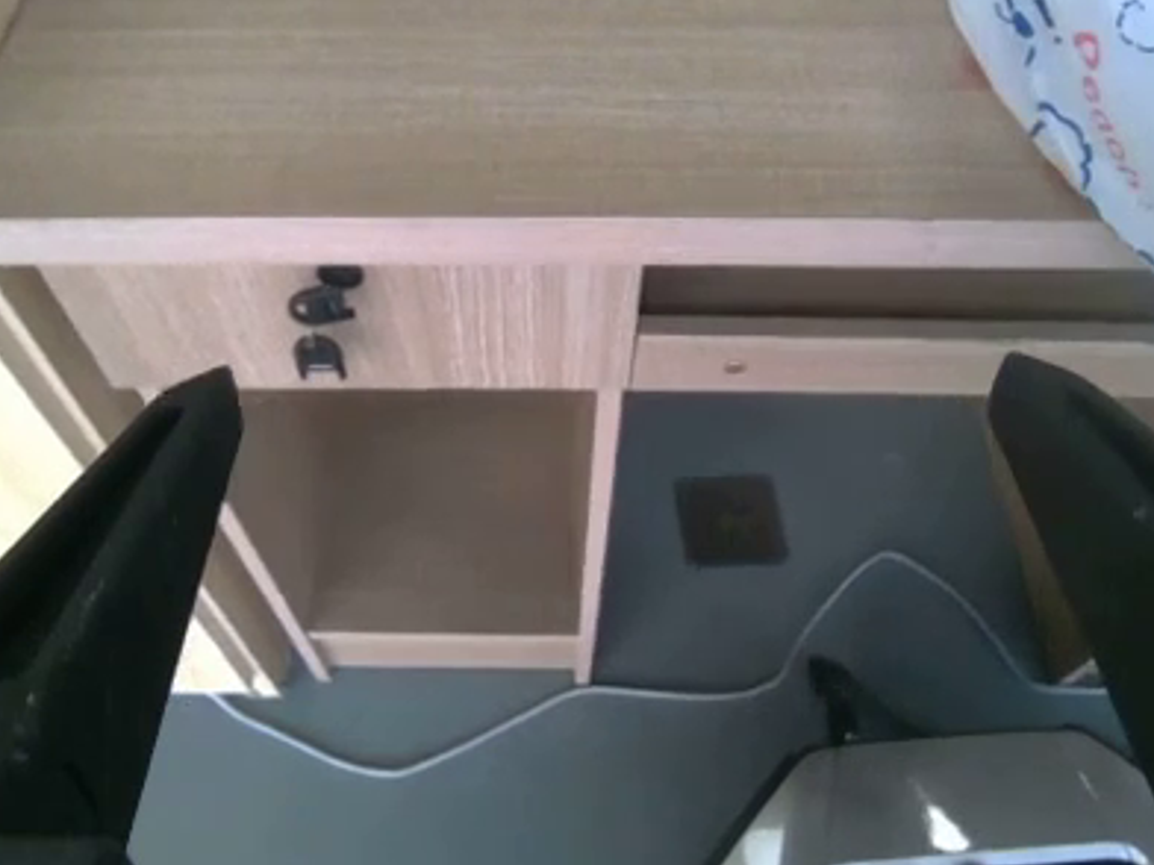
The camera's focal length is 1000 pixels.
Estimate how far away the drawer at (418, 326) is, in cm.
53.5
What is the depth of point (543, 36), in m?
0.516
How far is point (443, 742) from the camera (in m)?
1.056
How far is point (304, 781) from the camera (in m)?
1.036
